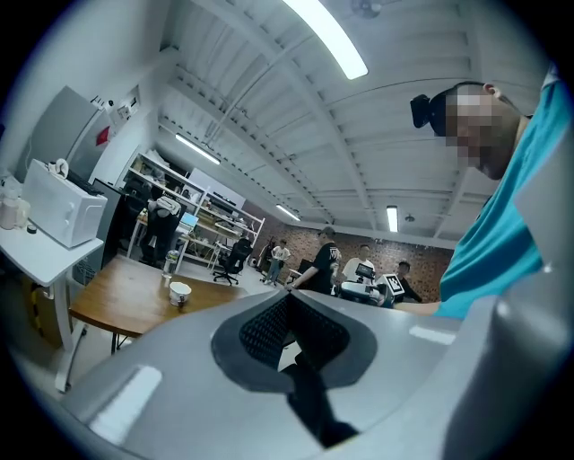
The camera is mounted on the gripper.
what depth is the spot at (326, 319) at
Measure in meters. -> Around 0.07 m.
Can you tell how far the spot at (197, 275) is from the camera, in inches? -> Around 117 in.
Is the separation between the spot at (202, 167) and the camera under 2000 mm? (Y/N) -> N.
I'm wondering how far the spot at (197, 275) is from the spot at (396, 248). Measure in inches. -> Around 230 in.
